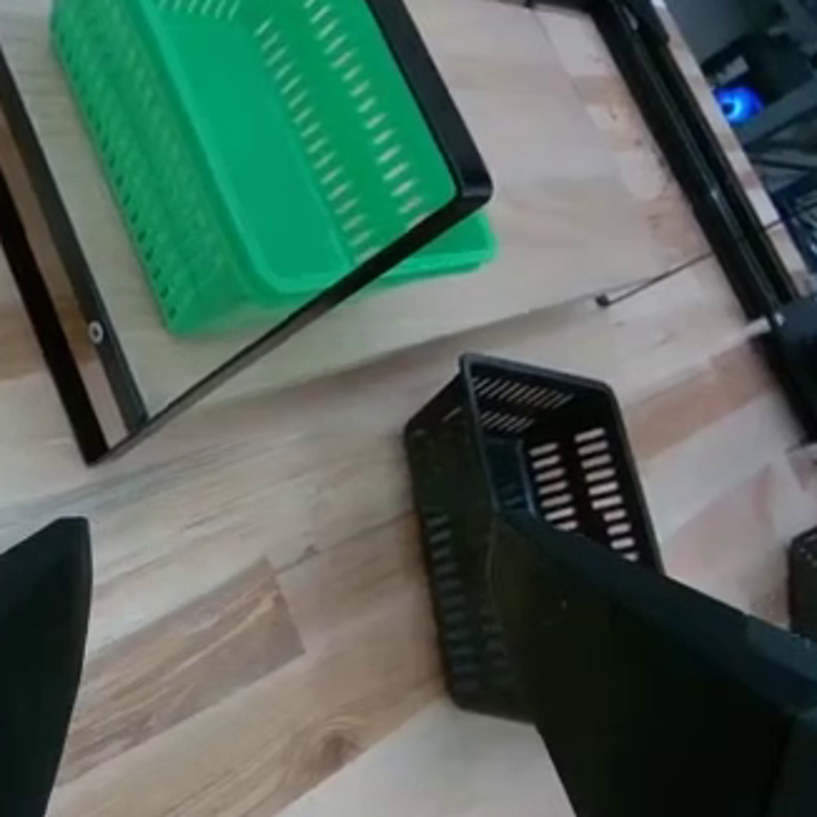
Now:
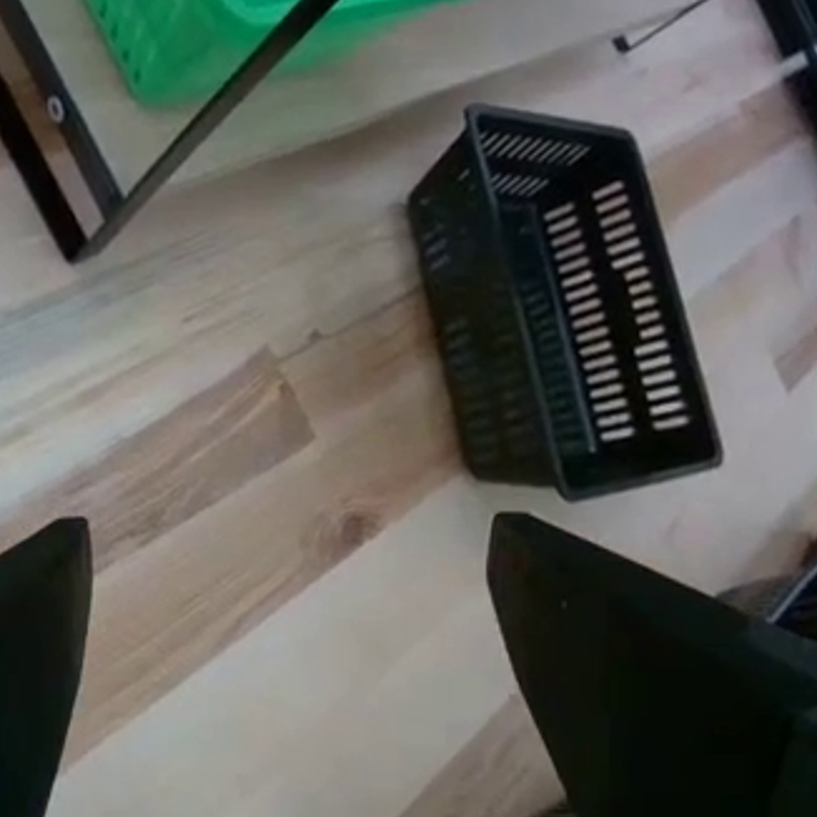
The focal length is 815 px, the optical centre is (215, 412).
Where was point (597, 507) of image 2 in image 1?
hidden
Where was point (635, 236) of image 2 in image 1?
[614, 480]
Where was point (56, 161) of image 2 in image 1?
[87, 371]
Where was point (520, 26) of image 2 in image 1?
[511, 285]
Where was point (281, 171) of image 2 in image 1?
[290, 394]
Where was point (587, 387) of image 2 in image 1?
hidden
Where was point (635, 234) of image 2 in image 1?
[614, 477]
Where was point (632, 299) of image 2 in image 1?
[611, 539]
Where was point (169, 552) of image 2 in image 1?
[151, 759]
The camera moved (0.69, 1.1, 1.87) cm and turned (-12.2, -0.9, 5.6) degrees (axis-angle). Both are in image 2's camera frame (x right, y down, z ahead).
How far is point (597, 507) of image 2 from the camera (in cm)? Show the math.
Match in image 1: hidden, so can't triangulate
Depth by eye: about 38.7 cm
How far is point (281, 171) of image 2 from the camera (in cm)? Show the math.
Match in image 1: (290, 394)
Lens distortion: small
Corrected for the turn = (290, 394) rotated by (12.2, 0.9, -5.6) degrees = (294, 209)
Parallax in y = 209 - 171 = 38 px
Pixels from centre = 209 - 412 = -203 px
Depth = (focal length * move down - pixels from centre * move ahead) / parallax = (815 * 1.1 - (-203) * 1.87) / 38 = (896.5 - (-379.61)) / 38 = 1276.11 / 38 = 33.6 cm
